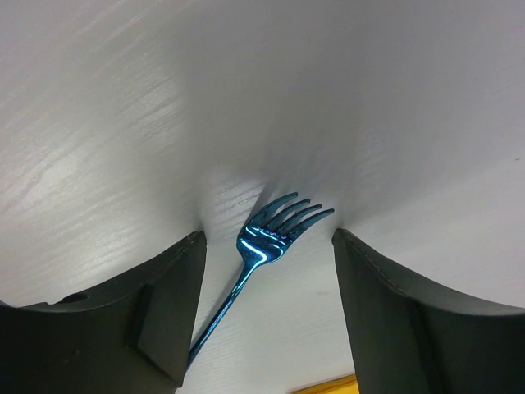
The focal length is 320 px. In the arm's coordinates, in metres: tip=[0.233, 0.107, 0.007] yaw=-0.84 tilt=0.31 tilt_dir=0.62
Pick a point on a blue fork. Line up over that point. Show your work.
Blue fork: pixel (265, 238)
Where the gripper would land: (268, 238)
Gap right in the picture ≈ -0.002 m
Gap up in the picture ≈ 0.003 m
Picture right, in the arm's axes = (cos(yaw), sin(yaw)) = (cos(-0.84), sin(-0.84)) = (0.667, -0.745)
Picture up, in the arm's axes = (-sin(yaw), cos(yaw)) = (0.745, 0.667)
Move = gap right × picture right + gap up × picture up = -0.002 × (0.667, -0.745) + 0.003 × (0.745, 0.667) = (0.001, 0.003) m
New position = tip + move = (0.233, 0.107) + (0.001, 0.003) = (0.234, 0.110) m
Length of the move = √(0.001² + 0.003²) = 0.003 m
Lined up to begin with (within 0.02 m)? 0.003 < 0.02, so yes
